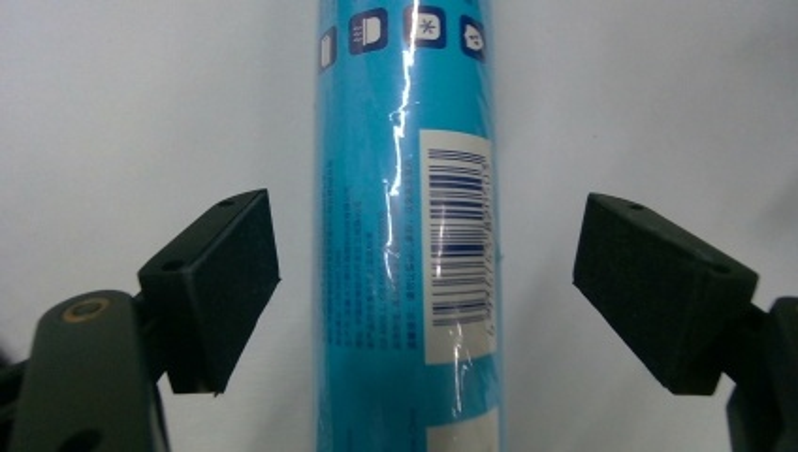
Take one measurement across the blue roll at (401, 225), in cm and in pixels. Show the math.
Real span: about 4.8 cm
Edge pixels: (320, 225), (497, 225)
Apparent span = 497 - 320 = 177 px
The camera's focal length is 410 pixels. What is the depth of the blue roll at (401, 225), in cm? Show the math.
Depth = focal length * real span / apparent span = 410 * 4.8 / 177 = 11.1 cm
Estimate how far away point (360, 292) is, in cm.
10.3
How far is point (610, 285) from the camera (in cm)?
9.4
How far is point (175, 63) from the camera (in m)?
0.168
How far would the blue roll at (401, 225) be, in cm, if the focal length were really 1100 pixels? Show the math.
Depth = focal length * real span / apparent span = 1100 * 4.8 / 177 = 29.8 cm
